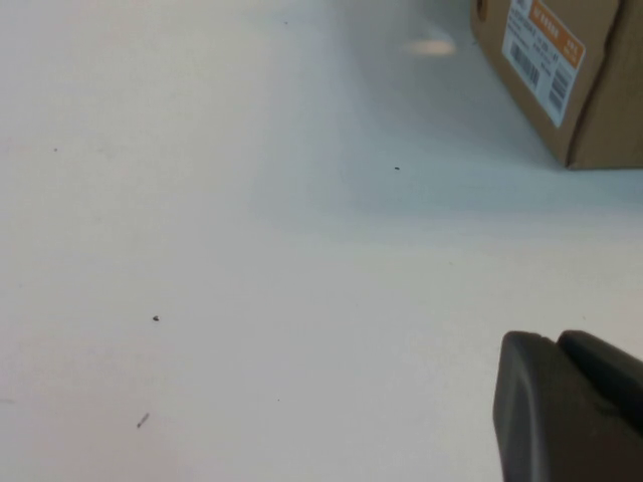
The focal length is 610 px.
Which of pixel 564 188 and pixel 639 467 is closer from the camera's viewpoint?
pixel 639 467

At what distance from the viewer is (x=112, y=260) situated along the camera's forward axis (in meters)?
0.303

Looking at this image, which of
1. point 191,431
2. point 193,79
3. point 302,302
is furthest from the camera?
point 193,79

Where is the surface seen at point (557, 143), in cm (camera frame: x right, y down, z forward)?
(14.6, -6.8, 37.5)

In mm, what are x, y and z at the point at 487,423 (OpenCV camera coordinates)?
(67, 67, 243)

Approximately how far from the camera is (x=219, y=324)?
0.275 m

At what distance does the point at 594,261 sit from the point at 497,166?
88 millimetres

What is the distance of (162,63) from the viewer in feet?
1.488

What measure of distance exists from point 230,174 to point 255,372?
0.142 meters

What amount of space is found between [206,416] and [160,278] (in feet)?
0.268

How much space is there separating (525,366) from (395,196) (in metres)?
0.256

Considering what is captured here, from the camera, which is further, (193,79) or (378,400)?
(193,79)

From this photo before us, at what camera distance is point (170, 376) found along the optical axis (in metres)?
0.254

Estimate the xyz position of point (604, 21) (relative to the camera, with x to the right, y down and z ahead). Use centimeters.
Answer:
(14.7, -12.0, 31.6)

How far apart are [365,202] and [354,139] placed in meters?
0.064

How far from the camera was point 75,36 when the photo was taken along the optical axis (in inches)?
18.88

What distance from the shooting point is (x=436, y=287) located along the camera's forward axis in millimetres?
296

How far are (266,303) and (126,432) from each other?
8.3 centimetres

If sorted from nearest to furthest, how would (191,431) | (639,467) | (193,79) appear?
(639,467), (191,431), (193,79)

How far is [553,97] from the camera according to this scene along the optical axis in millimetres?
375

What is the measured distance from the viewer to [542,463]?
7.2cm

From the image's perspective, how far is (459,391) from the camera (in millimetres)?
253
